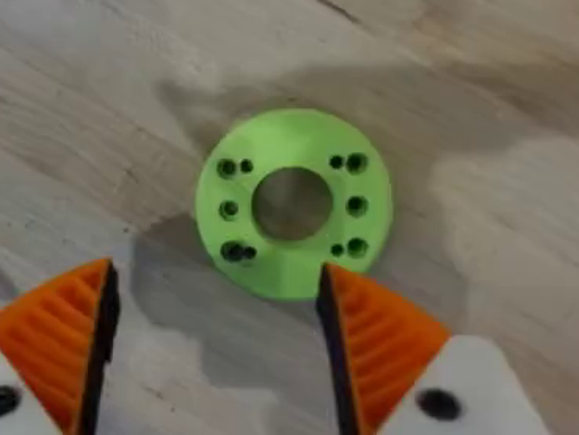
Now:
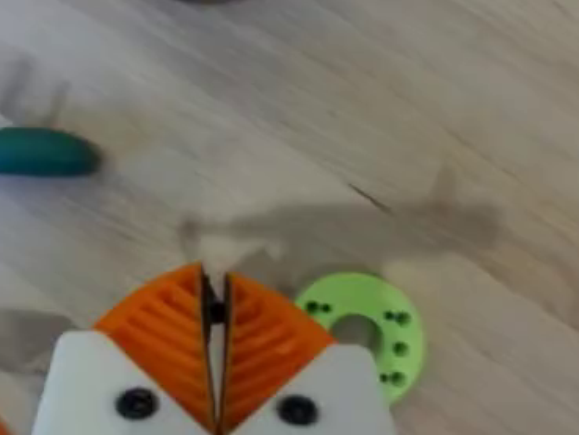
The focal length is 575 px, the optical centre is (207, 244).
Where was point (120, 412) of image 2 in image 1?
on the gripper
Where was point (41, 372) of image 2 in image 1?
out of view
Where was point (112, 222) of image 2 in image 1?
out of view
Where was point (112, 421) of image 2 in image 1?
on the gripper
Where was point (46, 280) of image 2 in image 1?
out of view
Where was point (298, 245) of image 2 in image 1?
[237, 89]
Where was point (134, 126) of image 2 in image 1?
out of view
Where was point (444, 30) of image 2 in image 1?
out of view
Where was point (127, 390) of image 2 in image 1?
on the gripper
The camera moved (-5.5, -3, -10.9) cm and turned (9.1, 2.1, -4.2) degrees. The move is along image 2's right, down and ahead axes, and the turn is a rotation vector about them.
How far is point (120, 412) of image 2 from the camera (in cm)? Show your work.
Match in image 1: it moves with the camera, so can't triangulate
Depth ≈ 13.2 cm
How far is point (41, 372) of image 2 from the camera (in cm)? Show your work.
Match in image 1: out of view, so can't triangulate
Depth ≈ 40.8 cm
